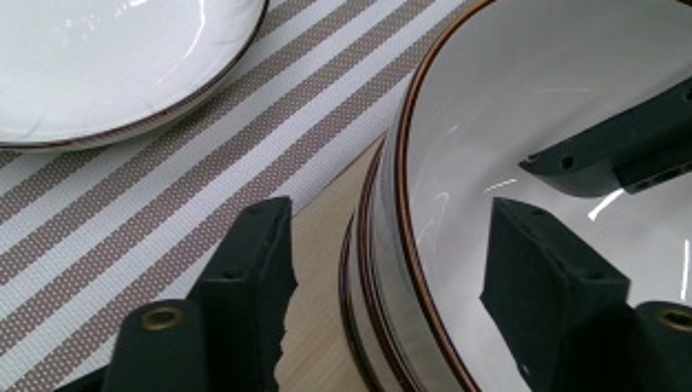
From the lens, the top bowl at (602,89) is about 13.8 centimetres away.
Of point (465,40) and point (78,275), the one sitting further away is point (78,275).
As the crow flies, the top bowl at (602,89) to point (204,198) is 15.8 centimetres.
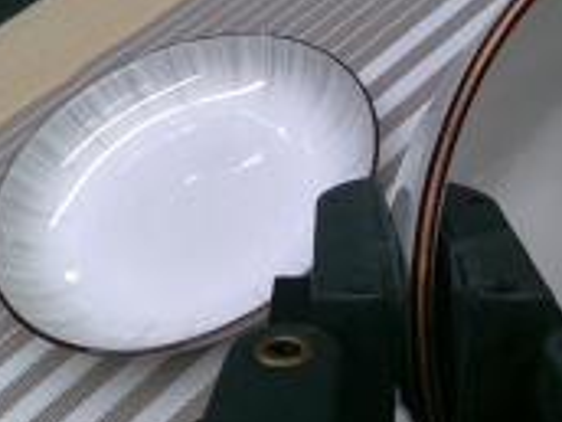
From the lens, the plate at (168,191) is about 34.9 centimetres away.
Of point (53,14) and point (187,420), the one sitting further away is point (53,14).
As the crow flies, point (321,4) to the plate at (168,191) is 15.7 centimetres.
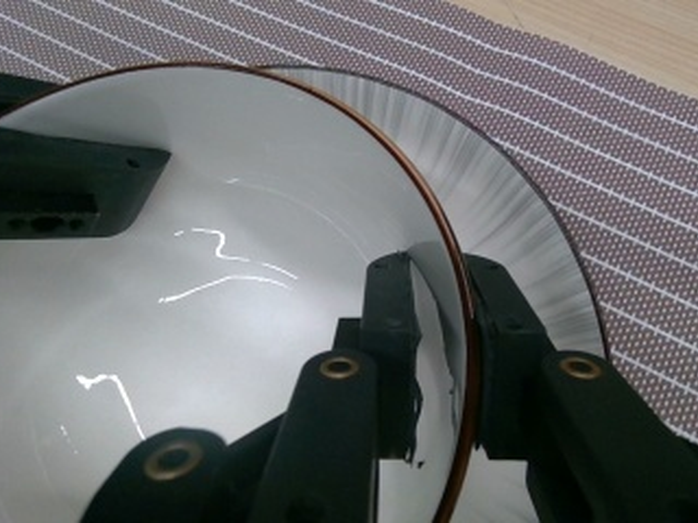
From the lens, point (247,190) is about 12.1 centimetres away.
Of the bowl at (203,303) and point (568,338), the one sitting further away is the bowl at (203,303).
As the crow flies, the bowl at (203,303) to the plate at (520,219) is 9.5 centimetres.
